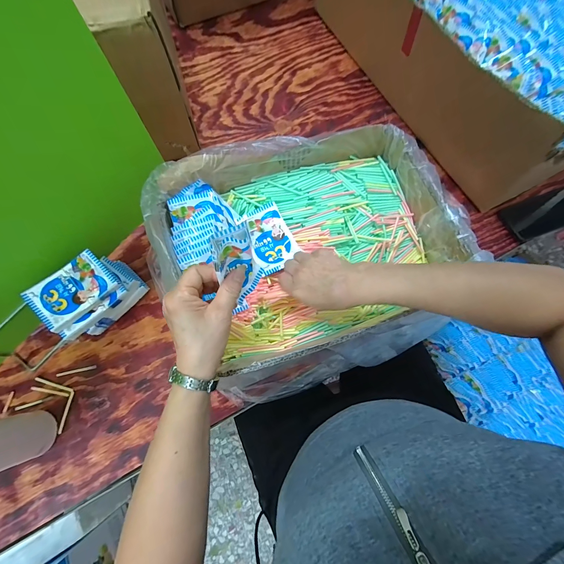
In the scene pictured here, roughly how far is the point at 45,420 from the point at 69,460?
73 mm

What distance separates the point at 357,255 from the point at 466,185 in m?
0.309

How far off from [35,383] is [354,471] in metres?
0.524

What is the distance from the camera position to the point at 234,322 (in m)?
0.423

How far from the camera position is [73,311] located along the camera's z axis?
40.5 centimetres

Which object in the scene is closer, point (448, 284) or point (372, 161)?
point (448, 284)

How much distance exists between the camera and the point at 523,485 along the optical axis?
0.192 meters

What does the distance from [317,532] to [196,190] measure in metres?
0.425

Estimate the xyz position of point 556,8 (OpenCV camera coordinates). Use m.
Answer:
(0.525, -0.522, 0.542)

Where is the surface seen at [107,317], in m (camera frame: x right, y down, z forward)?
(-0.277, 0.057, 0.451)

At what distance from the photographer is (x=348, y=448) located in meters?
0.363

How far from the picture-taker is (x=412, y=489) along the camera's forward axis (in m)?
0.219

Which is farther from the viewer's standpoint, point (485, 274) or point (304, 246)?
point (304, 246)

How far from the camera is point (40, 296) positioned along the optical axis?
1.302ft

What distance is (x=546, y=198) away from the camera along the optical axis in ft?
2.036

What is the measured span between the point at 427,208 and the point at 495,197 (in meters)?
0.218

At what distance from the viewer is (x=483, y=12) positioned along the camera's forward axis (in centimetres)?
53.0

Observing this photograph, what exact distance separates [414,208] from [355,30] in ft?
1.665

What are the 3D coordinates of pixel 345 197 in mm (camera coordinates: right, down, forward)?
(108, -145, 484)

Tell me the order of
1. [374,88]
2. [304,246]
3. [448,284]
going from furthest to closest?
1. [374,88]
2. [304,246]
3. [448,284]

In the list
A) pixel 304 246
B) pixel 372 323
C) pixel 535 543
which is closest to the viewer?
pixel 535 543

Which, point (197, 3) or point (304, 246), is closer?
point (304, 246)

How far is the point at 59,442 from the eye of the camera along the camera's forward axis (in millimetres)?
451
